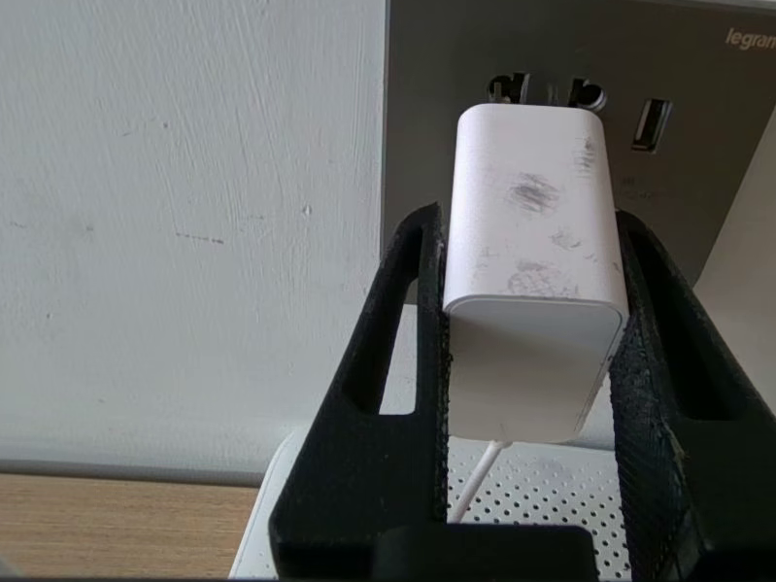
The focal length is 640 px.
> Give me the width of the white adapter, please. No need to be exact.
3 centimeters
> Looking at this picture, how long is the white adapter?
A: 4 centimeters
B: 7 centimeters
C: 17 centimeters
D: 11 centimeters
B
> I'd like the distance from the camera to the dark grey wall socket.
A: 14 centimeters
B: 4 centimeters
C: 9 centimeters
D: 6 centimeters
A
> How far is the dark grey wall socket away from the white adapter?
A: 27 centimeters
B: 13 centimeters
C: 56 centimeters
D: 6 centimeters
D
